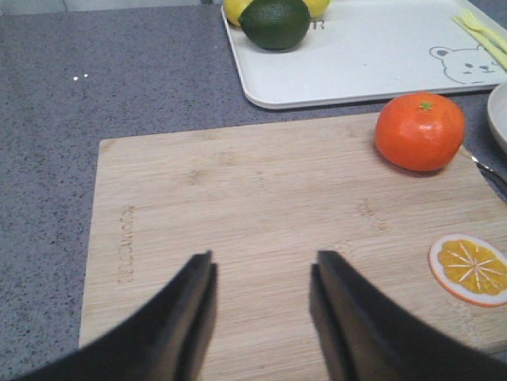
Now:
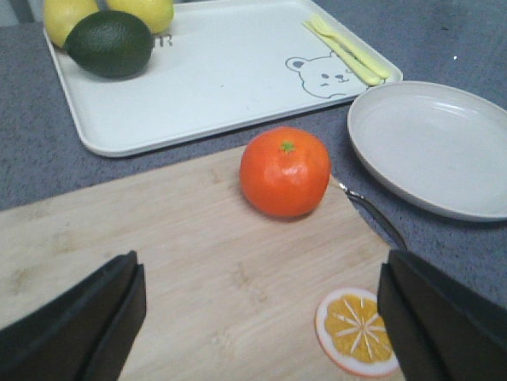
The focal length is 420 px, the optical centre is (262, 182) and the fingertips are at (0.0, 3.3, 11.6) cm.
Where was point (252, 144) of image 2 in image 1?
[391, 103]
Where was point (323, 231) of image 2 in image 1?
[447, 189]
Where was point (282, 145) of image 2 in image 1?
[421, 104]
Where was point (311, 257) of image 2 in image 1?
[432, 207]
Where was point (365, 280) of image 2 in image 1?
[484, 234]
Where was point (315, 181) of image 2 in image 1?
[448, 140]
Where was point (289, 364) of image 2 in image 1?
[400, 277]
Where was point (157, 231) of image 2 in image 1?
[298, 164]
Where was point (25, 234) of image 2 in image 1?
[200, 148]
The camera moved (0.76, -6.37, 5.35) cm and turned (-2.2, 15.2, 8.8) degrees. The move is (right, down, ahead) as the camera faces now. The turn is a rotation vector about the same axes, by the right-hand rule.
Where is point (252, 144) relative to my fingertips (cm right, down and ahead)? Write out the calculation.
In image 1: (391, 103)
Lens distortion: small
Corrected for the turn = (391, 103) rotated by (2.2, -15.2, -8.8) degrees = (263, 80)
Parallax in y = 80 - 144 = -64 px
Pixels from centre = 80 - 182 = -102 px
Depth = (focal length * move down - pixels from centre * move ahead) / parallax = (420 * (-6.37) - (-102) * 5.35) / (-64) = (-2675.4 - (-545.7)) / (-64) = -2129.7 / (-64) = 33.3 cm
Right of the camera = (x - centre x) * depth / focal length = (252 - 262) * 33.3 / 420 = -0.8 cm
Down from the camera = (y - centre y) * depth / focal length = (144 - 182) * 33.3 / 420 = -3.0 cm
From the fingertips = (right, down, depth) - fingertips = (-0.8, -3.0, 33.3) - (0.0, 3.3, 11.6) = (-0.8, -6.3, 21.7) cm
Would the fingertips close on that exact spot? no
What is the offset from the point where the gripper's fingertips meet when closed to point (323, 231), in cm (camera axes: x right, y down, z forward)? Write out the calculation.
In image 1: (447, 189)
Lens distortion: small
Corrected for the turn = (447, 189) rotated by (2.2, -15.2, -8.8) degrees = (324, 155)
Parallax in y = 155 - 231 = -76 px
Pixels from centre = 155 - 182 = -27 px
Depth = (focal length * move down - pixels from centre * move ahead) / parallax = (420 * (-6.37) - (-27) * 5.35) / (-76) = (-2675.4 - (-144.45)) / (-76) = -2530.95 / (-76) = 33.3 cm
Right of the camera = (x - centre x) * depth / focal length = (323 - 262) * 33.3 / 420 = 4.8 cm
Down from the camera = (y - centre y) * depth / focal length = (231 - 182) * 33.3 / 420 = 3.9 cm
From the fingertips = (right, down, depth) - fingertips = (4.8, 3.9, 33.3) - (0.0, 3.3, 11.6) = (4.8, 0.6, 21.7) cm
Would the fingertips close on that exact spot? no
